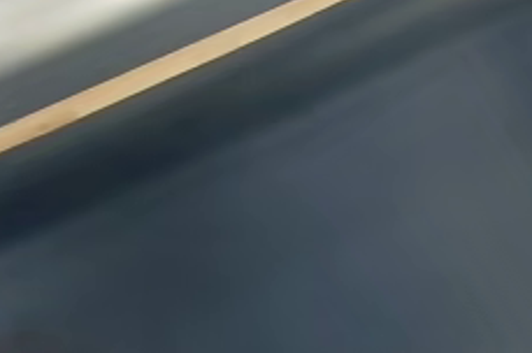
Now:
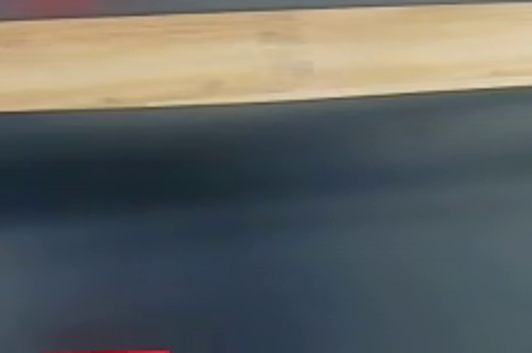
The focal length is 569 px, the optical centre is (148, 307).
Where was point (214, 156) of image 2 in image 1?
[29, 194]
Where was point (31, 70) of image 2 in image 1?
out of view
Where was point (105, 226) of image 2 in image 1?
out of view
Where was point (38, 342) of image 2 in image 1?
out of view
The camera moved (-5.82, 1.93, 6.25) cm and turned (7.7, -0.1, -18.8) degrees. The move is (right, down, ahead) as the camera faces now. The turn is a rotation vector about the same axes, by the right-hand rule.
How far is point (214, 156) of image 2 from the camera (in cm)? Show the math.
In image 1: (29, 194)
Lens distortion: small
With the camera's turn undone = (29, 194) rotated by (-7.7, 0.1, 18.8) degrees = (62, 239)
Disparity in x = 62 - 214 = -152 px
Pixels from centre = 62 - 148 = -86 px
Depth = (focal length * move right - pixels from centre * move ahead) / disparity = (569 * (-5.82) - (-86) * 6.25) / (-152) = (-3311.58 - (-537.5)) / (-152) = -2774.08 / (-152) = 18.3 cm
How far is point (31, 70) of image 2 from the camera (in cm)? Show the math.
In image 1: out of view, so can't triangulate
Depth: about 106.8 cm
